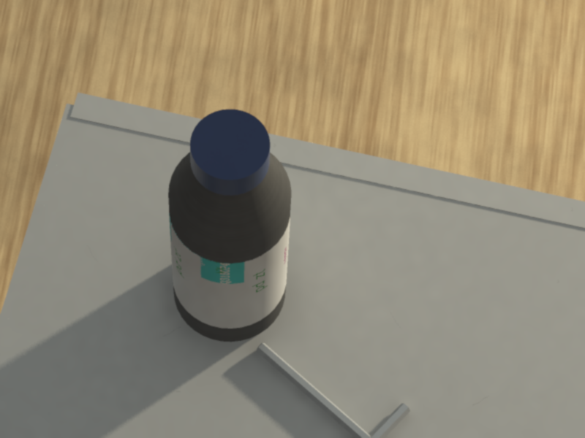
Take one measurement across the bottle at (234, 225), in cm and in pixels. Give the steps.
Actual size ≈ 4.7 cm
Opposite edges: (170, 225), (289, 225)
Size in the image = 289 - 170 = 119 px
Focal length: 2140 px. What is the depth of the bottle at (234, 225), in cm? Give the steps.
Distance = focal length · actual size / size in the image = 2140 · 4.7 / 119 = 84.5 cm
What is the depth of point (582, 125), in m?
1.550
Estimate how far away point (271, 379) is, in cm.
90.6
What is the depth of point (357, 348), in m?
0.913
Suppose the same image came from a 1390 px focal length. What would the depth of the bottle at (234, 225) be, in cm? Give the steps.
Distance = focal length · actual size / size in the image = 1390 · 4.7 / 119 = 54.9 cm
